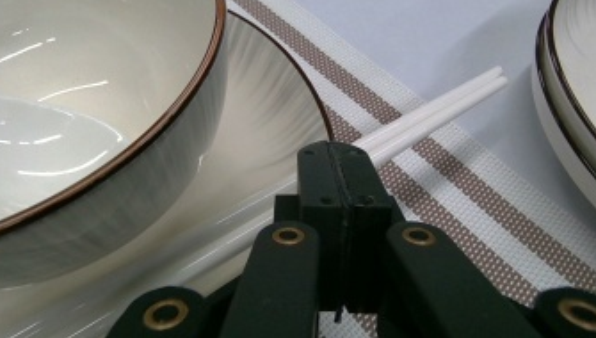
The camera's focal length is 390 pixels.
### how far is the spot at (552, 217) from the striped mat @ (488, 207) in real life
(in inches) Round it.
1 in

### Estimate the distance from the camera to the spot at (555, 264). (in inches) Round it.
6 in

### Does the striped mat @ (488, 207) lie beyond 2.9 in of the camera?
yep

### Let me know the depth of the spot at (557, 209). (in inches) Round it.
6 in

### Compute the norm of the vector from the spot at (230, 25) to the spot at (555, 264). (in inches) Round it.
6 in

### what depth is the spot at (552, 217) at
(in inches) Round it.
6 in

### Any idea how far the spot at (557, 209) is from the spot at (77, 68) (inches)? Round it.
8 in

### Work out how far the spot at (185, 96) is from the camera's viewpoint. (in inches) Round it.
3 in

